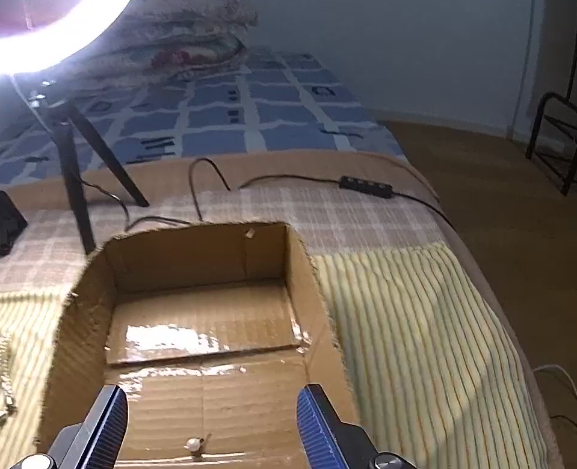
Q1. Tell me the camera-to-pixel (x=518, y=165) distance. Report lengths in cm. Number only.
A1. 146.4

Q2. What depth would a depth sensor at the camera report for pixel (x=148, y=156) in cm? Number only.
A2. 59.0

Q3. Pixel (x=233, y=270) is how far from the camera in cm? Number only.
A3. 32.0

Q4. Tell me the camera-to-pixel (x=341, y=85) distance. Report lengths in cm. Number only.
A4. 99.9

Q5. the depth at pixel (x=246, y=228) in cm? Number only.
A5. 30.2

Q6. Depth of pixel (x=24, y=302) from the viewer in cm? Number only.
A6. 29.7

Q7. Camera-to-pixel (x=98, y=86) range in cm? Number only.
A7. 96.2

